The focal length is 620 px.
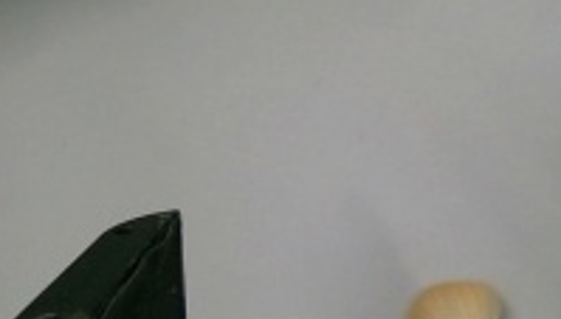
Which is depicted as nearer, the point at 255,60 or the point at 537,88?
the point at 537,88

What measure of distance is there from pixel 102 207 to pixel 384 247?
0.379 ft

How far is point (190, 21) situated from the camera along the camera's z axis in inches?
12.03

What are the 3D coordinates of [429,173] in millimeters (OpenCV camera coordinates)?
(51, 5, 204)

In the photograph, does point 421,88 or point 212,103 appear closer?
point 421,88

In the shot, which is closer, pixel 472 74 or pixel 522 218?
pixel 522 218

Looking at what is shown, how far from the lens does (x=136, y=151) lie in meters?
0.259

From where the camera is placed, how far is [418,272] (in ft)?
0.598

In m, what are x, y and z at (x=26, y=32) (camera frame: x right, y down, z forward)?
(-0.135, -0.067, 0.345)

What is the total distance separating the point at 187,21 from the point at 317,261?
0.518 feet

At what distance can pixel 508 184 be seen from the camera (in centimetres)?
19.1

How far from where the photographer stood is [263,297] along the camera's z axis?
19.5 centimetres

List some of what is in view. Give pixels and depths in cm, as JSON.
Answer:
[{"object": "white table", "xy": [300, 77], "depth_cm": 25.5}]

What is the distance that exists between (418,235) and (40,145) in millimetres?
178

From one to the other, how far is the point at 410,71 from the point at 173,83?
0.347 ft

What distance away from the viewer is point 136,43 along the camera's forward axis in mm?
308

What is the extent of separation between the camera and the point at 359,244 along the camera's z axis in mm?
196

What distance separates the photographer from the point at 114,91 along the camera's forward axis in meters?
0.290
